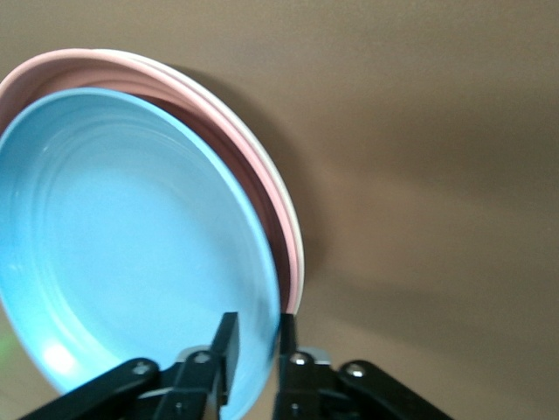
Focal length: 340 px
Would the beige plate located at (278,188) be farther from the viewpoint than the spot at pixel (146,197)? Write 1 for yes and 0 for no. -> 0
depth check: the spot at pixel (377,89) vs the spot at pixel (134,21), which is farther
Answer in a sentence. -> The spot at pixel (134,21) sits farther back.
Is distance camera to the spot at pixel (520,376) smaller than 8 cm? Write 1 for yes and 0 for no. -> 0
